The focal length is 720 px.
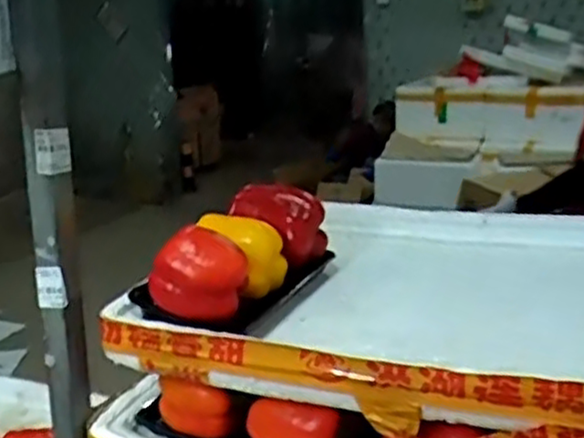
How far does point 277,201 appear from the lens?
81.2cm

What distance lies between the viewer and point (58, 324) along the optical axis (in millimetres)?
688

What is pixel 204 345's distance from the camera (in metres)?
0.63

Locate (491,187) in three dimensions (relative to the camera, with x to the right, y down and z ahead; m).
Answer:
(0.550, -0.087, 2.002)

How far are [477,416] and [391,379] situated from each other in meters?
0.07

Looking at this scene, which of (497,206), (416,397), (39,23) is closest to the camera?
(416,397)

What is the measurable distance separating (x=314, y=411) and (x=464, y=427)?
12.9 centimetres

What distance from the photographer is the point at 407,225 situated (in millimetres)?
948

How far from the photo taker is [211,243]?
2.196 ft

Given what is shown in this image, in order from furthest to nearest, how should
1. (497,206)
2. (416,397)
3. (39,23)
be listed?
1. (497,206)
2. (39,23)
3. (416,397)

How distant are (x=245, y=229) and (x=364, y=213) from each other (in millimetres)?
296

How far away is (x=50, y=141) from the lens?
64.8 cm

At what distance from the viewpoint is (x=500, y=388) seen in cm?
53.6

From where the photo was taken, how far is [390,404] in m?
0.58

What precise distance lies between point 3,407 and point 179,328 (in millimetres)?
793

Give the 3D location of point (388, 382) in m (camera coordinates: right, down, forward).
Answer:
(0.076, 0.129, 0.569)

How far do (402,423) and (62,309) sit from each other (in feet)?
1.09

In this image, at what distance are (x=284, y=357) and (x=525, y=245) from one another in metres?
0.43

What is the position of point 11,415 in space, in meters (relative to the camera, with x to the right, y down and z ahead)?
(-0.491, 0.344, 1.259)

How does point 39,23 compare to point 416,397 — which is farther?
point 39,23

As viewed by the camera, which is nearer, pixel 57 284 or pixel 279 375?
pixel 279 375

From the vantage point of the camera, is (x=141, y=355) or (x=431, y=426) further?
(x=141, y=355)

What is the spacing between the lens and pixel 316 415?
24.69 inches
